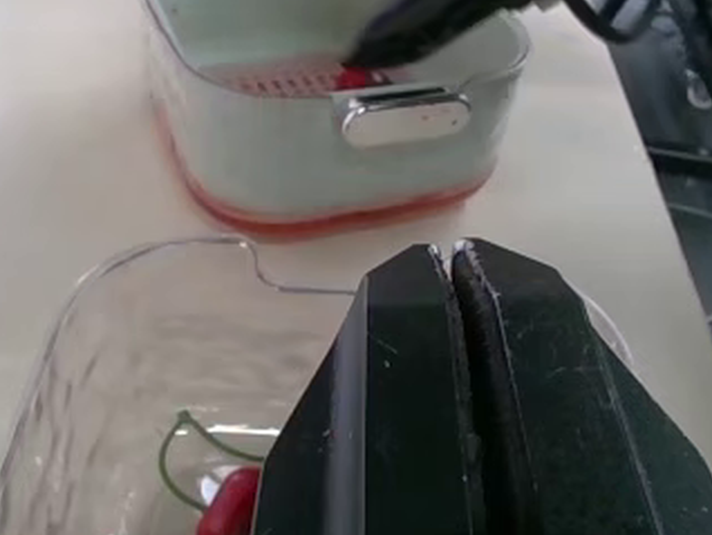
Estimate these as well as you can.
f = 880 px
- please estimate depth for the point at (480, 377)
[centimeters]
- It's roughly 7.0 centimeters from the lens.
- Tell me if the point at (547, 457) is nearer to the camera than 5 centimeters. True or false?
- False.
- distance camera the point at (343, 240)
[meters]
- The point at (343, 240) sits about 0.362 meters away.
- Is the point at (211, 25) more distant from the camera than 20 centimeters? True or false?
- True.
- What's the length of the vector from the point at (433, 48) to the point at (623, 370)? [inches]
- Straight line: 11.4 inches.
